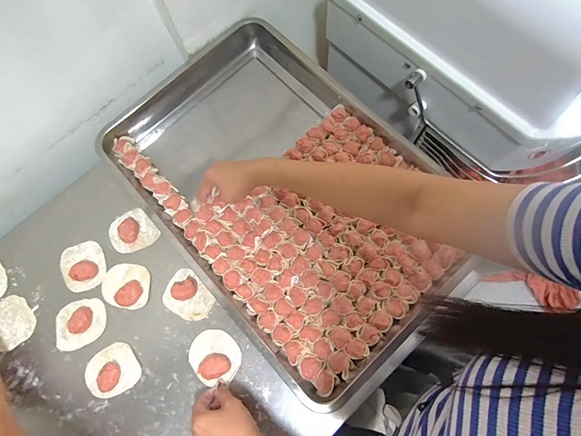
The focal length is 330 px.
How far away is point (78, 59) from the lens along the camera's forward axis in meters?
0.54

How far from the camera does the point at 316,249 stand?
20.44 inches

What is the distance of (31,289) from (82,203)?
16.5cm

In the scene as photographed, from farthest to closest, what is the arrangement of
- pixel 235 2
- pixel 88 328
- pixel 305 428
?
1. pixel 235 2
2. pixel 88 328
3. pixel 305 428

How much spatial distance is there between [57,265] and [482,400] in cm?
63.1

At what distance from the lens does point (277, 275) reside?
0.52 metres

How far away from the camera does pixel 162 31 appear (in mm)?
579

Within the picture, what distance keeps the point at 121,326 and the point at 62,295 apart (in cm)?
11.9

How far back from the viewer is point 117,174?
561mm

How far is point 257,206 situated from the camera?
1.801 feet

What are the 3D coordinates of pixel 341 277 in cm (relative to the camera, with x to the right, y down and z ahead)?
(7.8, 9.0, 49.7)

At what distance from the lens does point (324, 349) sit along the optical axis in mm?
476

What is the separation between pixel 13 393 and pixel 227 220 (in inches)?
16.69

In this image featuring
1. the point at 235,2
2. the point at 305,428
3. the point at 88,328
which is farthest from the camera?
the point at 235,2

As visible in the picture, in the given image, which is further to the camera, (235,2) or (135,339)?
(235,2)

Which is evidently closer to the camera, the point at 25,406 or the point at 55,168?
the point at 25,406

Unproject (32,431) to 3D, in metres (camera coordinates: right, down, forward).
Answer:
(-0.384, 0.317, 0.493)

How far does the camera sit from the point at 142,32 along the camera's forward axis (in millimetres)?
565

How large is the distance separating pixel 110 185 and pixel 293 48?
419 mm

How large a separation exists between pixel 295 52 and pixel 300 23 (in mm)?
181

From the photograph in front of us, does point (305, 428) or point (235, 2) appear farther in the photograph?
point (235, 2)

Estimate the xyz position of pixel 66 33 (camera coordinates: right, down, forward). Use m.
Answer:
(-0.349, -0.288, 0.511)

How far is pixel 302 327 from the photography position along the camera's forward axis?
491mm
